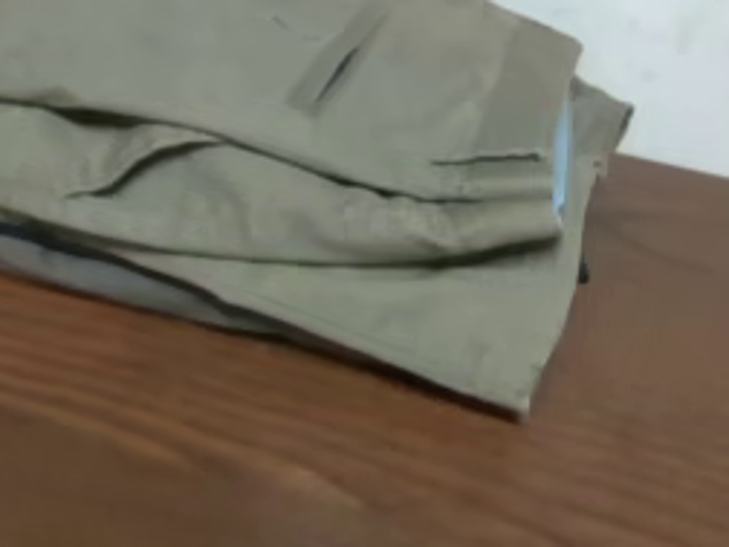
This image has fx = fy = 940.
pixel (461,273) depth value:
0.374 m
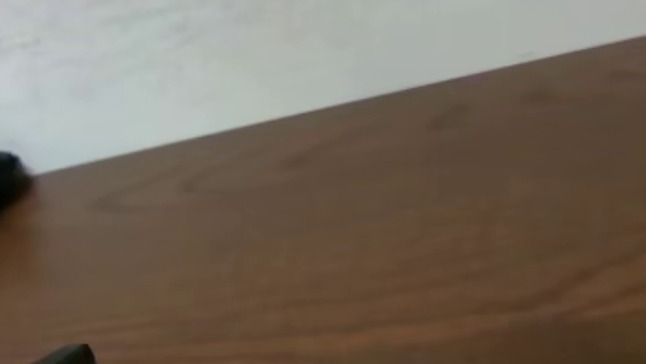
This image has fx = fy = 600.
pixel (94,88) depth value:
0.631 m
